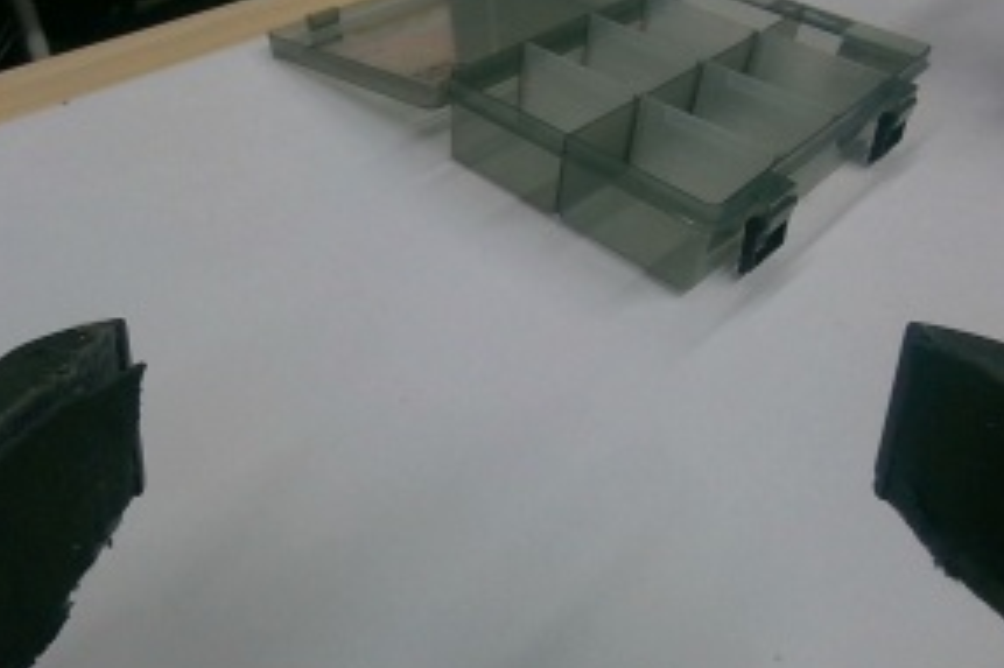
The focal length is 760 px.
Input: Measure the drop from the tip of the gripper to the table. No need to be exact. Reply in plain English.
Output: To bring its tips level with the table, the hand must descend 0.11 metres.
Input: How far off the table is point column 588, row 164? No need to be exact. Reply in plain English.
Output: Measured up from the table, point column 588, row 164 is at 0.04 metres.
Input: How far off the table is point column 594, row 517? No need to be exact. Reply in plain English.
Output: Relative to the table, the height of point column 594, row 517 is 0.00 metres.
